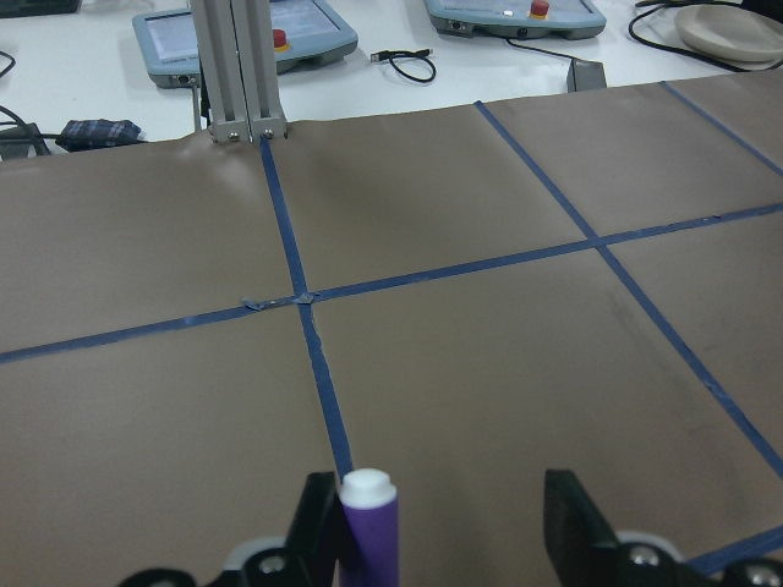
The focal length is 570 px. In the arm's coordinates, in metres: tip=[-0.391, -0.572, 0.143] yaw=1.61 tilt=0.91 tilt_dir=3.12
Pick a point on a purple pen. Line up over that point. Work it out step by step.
Purple pen: pixel (368, 527)
Spot straight below the gripper: below the picture
Error right in the picture ≈ -0.019 m
Error up in the picture ≈ -0.010 m, ignoring height (the point only appears above the landing spot because of the viewpoint)
Picture right, in the arm's axes = (cos(yaw), sin(yaw)) = (cos(1.61), sin(1.61)) = (-0.039, 0.999)
Picture up, in the arm's axes = (-sin(yaw), cos(yaw)) = (-0.999, -0.039)
Move = error right × picture right + error up × picture up = -0.019 × (-0.039, 0.999) + (-0.010) × (-0.999, -0.039) = (0.011, -0.019) m
Goal = tip + move = (-0.391, -0.572) + (0.011, -0.019) = (-0.380, -0.591) m
Distance to move = √(0.011² + (-0.019)²) = 0.022 m
Already lined up (within 0.02 m)? 0.022 ≥ 0.02, so no
